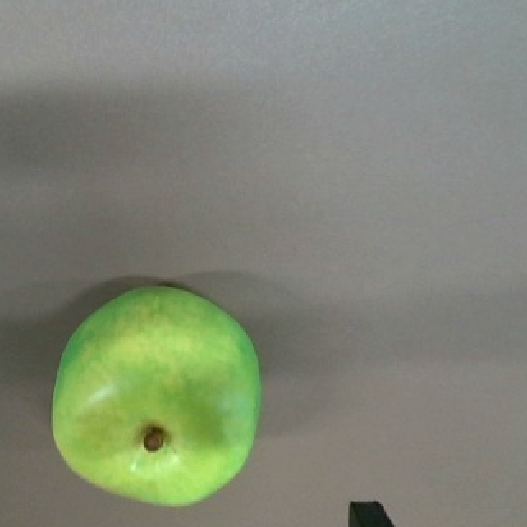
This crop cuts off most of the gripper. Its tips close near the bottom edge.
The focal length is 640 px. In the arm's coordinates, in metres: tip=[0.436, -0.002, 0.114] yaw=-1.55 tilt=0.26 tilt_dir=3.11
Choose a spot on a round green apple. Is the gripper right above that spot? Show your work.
Round green apple: at (156, 394)
Spot straight below the gripper: (171, 405)
Gap right in the picture ~ -0.005 m
Gap up in the picture ~ 0.004 m
Picture right, in the arm's axes = (cos(yaw), sin(yaw)) = (cos(-1.55), sin(-1.55)) = (0.021, -1.000)
Picture up, in the arm's axes = (-sin(yaw), cos(yaw)) = (1.000, 0.021)
Move = gap right * picture right + gap up * picture up = -0.005 * (0.021, -1.000) + 0.004 * (1.000, 0.021) = (0.004, 0.005) m
Target = tip + move = (0.436, -0.002) + (0.004, 0.005) = (0.440, 0.003) m
Length of the move = sqrt(0.004**2 + 0.005**2) = 0.006 m
Lined up (within 0.02 m)? 0.006 < 0.02, so yes
